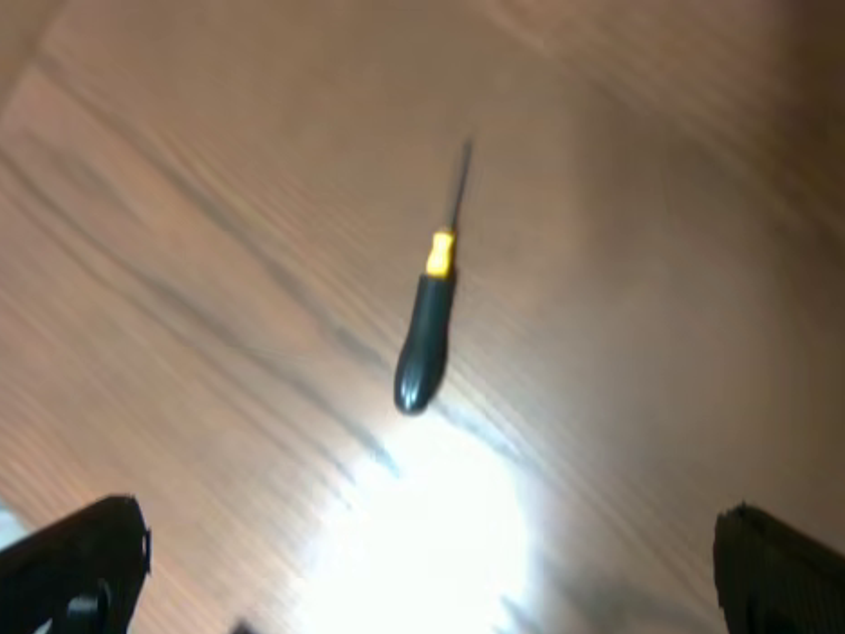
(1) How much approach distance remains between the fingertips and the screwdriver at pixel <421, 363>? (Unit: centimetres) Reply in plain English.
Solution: The remaining forward travel before the fingers are even with the screwdriver at pixel <421, 363> is 20.7 cm.
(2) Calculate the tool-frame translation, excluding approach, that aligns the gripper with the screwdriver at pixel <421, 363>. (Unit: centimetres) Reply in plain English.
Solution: To center the screwdriver at pixel <421, 363> on the tool axis, the gripper moves 0.5 cm to the left and 8.7 cm down.
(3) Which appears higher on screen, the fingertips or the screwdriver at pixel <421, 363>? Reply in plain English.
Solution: The screwdriver at pixel <421, 363> is higher in the photo.
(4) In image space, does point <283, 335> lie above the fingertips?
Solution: Yes.
